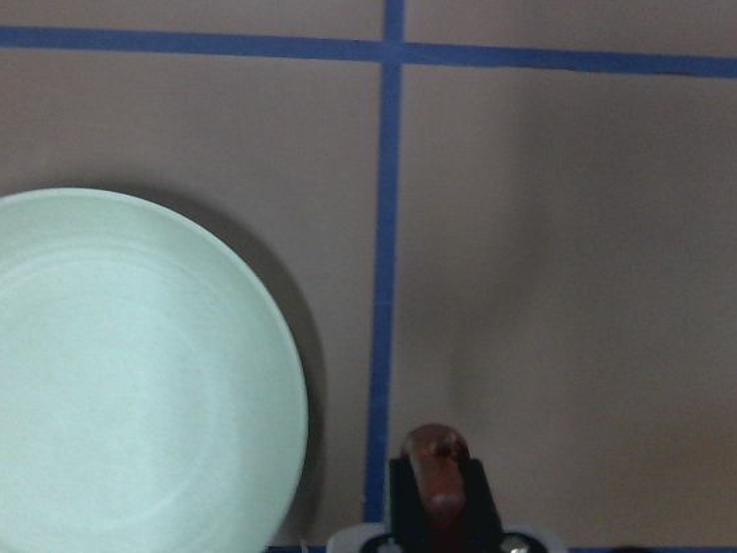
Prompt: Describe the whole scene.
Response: A pale, slightly greenish plate with nothing on it sits at the left, partly cut off by the edge of the view. The surface is a dull brown crossed by blue lines that form a grid. At the bottom, dark gripper fingers hold a rounded reddish-brown object.

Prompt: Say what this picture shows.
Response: A gripper holds a reddish-brown object over a brownish surface marked with blue lines, with a pale plate to the left.

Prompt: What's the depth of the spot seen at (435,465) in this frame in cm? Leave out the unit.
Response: 14.7

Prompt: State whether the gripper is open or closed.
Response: Closed around an object

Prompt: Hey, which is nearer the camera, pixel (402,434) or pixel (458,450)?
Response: pixel (458,450)

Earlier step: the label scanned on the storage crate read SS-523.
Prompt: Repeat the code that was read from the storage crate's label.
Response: SS-523

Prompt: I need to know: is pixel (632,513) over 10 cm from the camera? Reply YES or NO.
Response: YES.

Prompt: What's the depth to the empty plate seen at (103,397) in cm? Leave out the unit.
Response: 28.8

